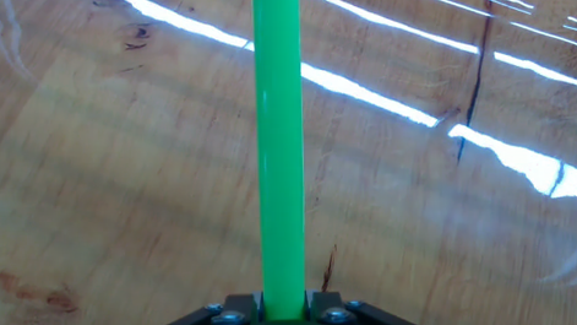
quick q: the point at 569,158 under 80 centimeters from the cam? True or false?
true
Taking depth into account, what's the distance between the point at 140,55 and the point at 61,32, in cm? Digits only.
5.6
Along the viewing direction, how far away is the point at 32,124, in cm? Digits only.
35.0
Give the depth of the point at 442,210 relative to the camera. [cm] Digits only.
34.7
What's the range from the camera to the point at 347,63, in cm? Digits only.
38.3
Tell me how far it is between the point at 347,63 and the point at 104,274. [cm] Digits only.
20.7
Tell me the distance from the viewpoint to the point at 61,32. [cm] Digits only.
37.6
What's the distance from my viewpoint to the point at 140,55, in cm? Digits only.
37.4
